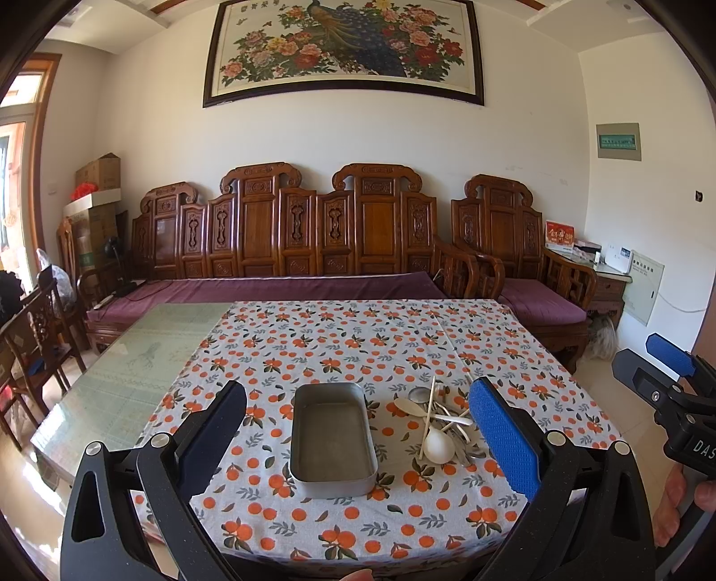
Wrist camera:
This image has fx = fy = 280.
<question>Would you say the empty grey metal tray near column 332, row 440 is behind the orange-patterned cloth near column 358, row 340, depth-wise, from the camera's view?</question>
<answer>Nope</answer>
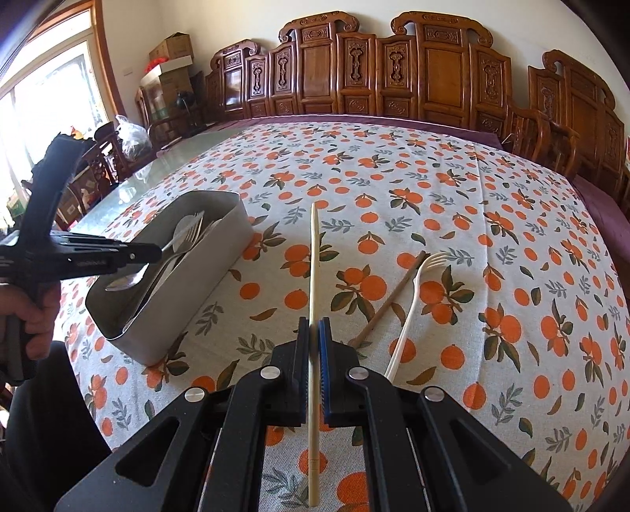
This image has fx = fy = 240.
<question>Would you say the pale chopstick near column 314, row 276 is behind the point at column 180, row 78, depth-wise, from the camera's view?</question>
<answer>Nope</answer>
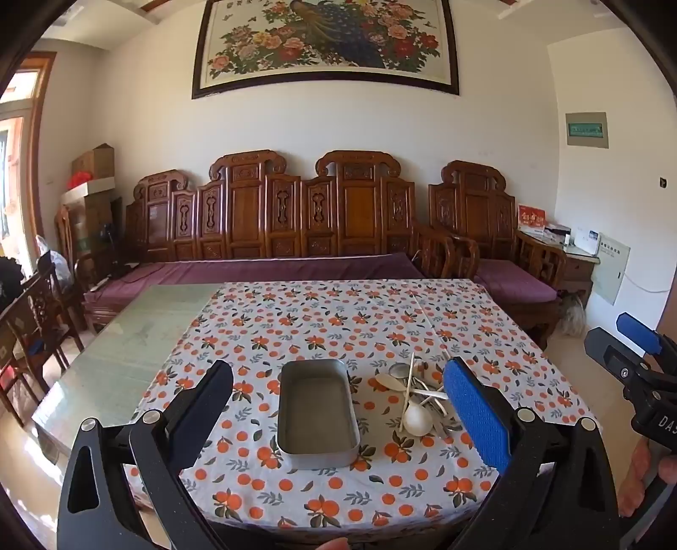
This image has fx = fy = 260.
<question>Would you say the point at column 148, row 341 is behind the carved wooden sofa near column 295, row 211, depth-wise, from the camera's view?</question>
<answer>Nope</answer>
